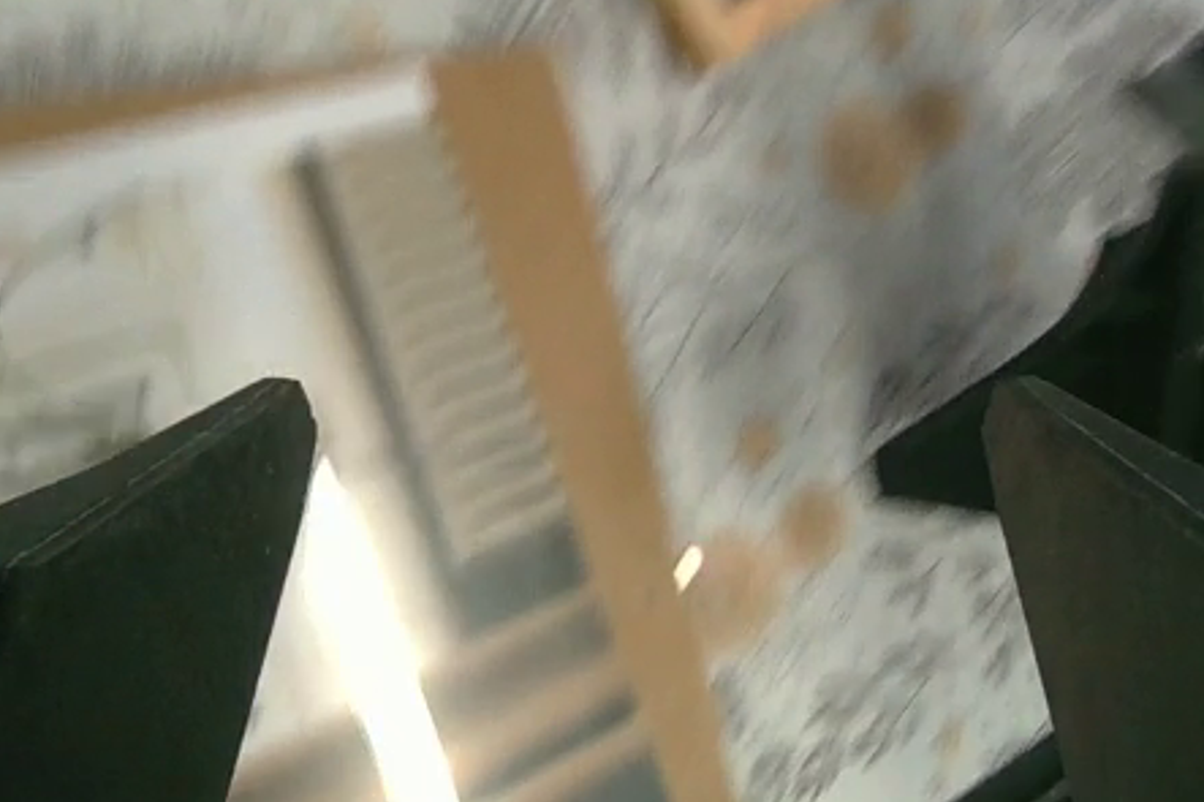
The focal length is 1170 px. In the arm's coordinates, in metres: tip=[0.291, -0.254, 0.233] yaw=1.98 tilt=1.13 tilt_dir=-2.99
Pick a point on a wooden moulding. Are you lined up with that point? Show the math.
Wooden moulding: at (718, 20)
Where the gripper would land, going straight down: (309, 434)
Offset right in the picture ≈ 0.128 m
Offset up in the picture ≈ 0.145 m
Picture right, in the arm's axes = (cos(yaw), sin(yaw)) = (cos(1.98), sin(1.98)) = (-0.398, 0.917)
Picture up, in the arm's axes = (-sin(yaw), cos(yaw)) = (-0.917, -0.398)
Move = offset right · picture right + offset up · picture up = 0.128 · (-0.398, 0.917) + 0.145 · (-0.917, -0.398) = (-0.184, 0.060) m
Target = tip + move = (0.291, -0.254) + (-0.184, 0.060) = (0.107, -0.194) m
Distance to move = √((-0.184)² + 0.060²) = 0.194 m
Lined up (within 0.02 m)? 0.194 ≥ 0.02, so no
